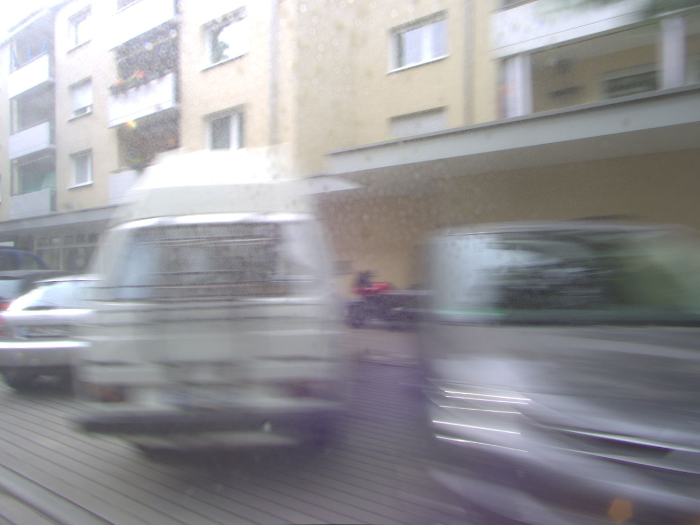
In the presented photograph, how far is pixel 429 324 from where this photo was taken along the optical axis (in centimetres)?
270

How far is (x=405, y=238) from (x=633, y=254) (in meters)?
7.28

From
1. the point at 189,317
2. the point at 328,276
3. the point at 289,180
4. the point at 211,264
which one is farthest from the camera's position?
the point at 211,264

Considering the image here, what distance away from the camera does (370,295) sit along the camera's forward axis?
30.4 feet

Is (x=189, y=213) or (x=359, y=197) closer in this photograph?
(x=189, y=213)

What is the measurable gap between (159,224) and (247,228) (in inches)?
25.9

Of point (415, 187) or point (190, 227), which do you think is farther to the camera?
point (415, 187)

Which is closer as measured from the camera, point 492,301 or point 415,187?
point 492,301

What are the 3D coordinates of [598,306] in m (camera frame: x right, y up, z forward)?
(1.92, -0.32, 3.41)

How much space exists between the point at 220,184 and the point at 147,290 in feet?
3.12

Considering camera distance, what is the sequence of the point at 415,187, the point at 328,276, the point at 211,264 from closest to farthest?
the point at 328,276 → the point at 211,264 → the point at 415,187

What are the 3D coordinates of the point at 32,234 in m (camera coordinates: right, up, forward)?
(-15.69, 1.33, 20.55)

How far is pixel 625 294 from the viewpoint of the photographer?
3439mm

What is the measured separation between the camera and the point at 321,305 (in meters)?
2.86

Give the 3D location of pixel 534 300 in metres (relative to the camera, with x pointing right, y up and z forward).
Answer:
(1.81, -0.36, 4.31)

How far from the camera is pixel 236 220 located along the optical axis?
121 inches

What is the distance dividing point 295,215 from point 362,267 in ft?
25.0

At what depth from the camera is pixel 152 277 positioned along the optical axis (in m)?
3.04

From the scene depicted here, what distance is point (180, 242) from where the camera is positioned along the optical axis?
3.09 m

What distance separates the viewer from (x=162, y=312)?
273 centimetres

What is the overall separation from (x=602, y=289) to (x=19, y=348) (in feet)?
19.7

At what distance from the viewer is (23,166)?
66.6 ft

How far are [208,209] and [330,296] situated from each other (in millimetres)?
1119
